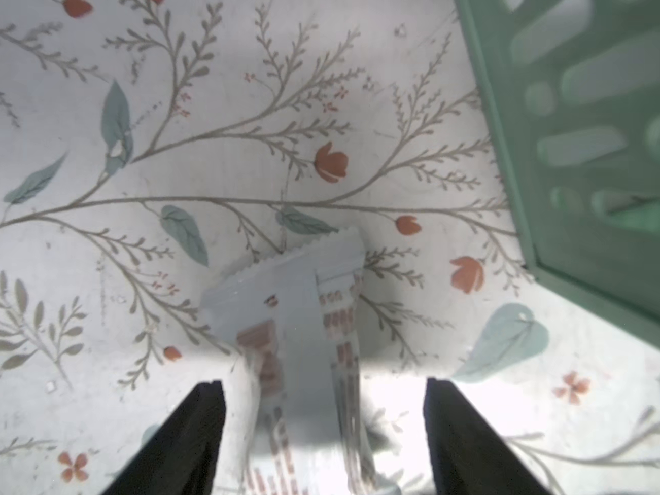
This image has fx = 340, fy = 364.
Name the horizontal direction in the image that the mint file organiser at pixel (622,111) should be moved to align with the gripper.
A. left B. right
A
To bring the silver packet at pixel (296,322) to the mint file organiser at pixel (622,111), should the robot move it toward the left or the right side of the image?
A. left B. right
B
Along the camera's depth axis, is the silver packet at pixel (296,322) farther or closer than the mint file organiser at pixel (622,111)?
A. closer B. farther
B
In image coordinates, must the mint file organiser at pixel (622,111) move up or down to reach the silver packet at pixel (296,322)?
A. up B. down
B
